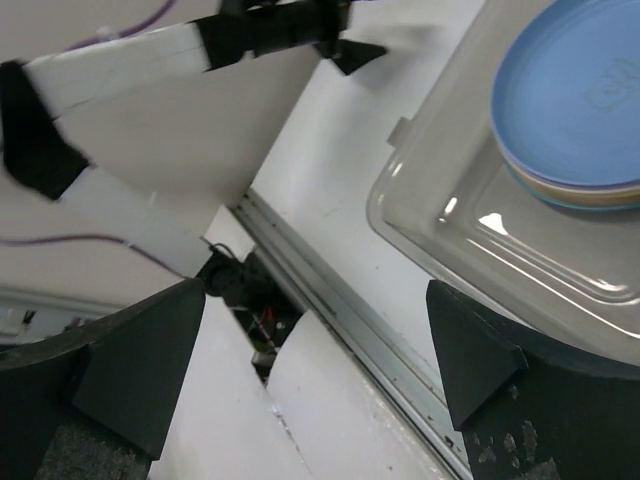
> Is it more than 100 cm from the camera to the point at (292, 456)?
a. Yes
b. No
b. No
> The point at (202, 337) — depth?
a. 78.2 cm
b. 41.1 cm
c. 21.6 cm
a. 78.2 cm
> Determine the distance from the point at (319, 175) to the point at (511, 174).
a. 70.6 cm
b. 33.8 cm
b. 33.8 cm
